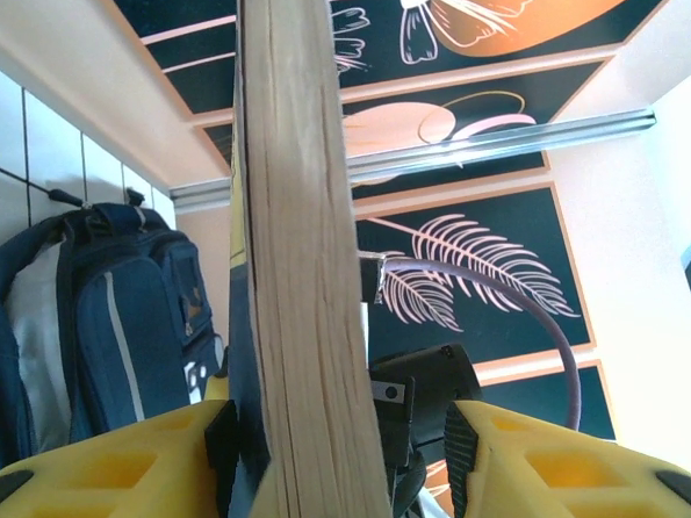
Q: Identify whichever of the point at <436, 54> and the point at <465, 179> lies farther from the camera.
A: The point at <465, 179>.
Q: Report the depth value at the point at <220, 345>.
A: ~674 mm.
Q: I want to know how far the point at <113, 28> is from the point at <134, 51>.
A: ~38 mm.
